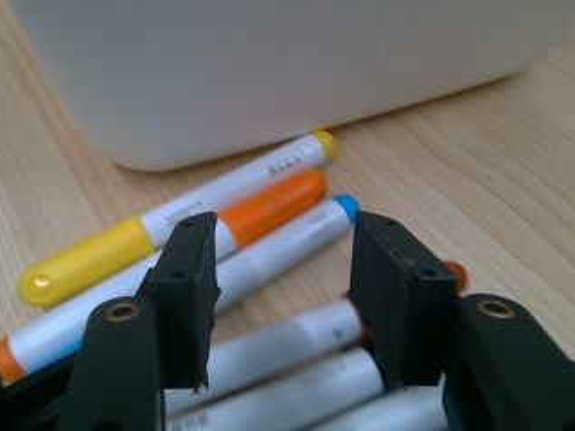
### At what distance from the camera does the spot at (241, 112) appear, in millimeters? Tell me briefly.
Approximately 142 mm.

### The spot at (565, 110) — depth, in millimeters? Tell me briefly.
About 216 mm.

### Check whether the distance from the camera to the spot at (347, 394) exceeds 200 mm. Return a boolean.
false

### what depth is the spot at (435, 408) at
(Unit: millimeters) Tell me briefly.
Close to 101 mm.

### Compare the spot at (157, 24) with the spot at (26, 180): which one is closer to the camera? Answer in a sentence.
That's the spot at (157, 24).

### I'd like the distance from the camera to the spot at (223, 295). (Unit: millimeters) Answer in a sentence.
It's 135 mm away.

